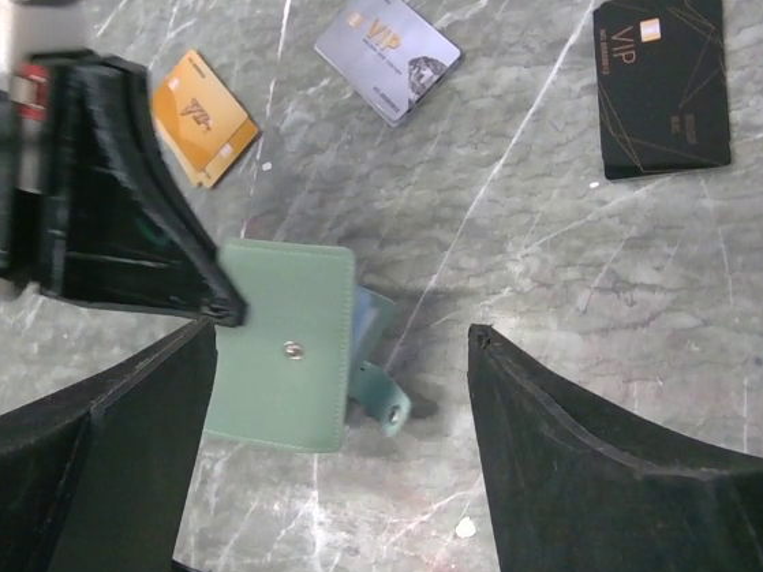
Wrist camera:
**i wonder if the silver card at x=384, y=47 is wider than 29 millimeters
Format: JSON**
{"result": true}

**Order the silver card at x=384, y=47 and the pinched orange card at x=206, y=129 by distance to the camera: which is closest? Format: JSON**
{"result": "silver card"}

